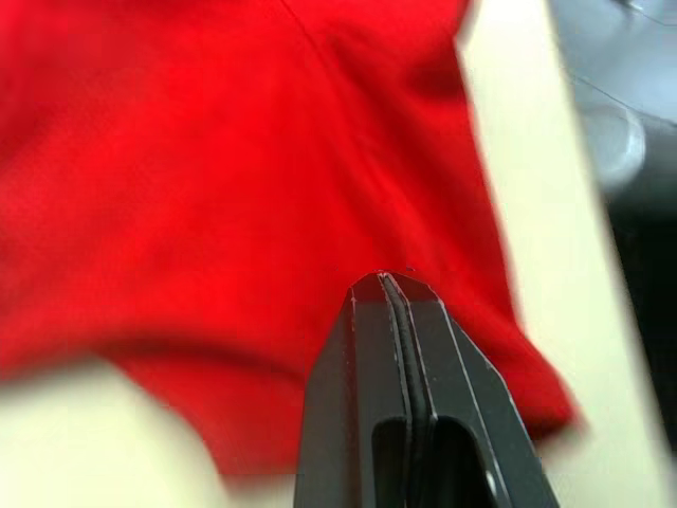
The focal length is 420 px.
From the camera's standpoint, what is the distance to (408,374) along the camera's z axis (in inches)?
2.41

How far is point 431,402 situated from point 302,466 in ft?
0.06

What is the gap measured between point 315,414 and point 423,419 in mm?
15

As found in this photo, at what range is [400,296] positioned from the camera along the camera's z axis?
0.250 ft

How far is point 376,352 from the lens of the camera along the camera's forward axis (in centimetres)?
6.4

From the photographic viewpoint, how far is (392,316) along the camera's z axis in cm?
7.1

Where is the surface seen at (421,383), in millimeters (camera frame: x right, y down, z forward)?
(12, 19, 60)

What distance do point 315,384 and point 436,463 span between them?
0.067ft

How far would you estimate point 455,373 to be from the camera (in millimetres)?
62

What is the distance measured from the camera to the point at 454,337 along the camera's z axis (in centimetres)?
6.8

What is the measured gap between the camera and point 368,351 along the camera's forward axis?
0.07m

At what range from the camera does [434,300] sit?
0.246 feet

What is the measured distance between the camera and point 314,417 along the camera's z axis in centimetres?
6.0

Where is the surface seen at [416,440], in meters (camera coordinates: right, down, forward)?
(0.011, 0.026, 0.057)

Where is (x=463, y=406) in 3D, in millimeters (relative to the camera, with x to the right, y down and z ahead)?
(17, 21, 57)
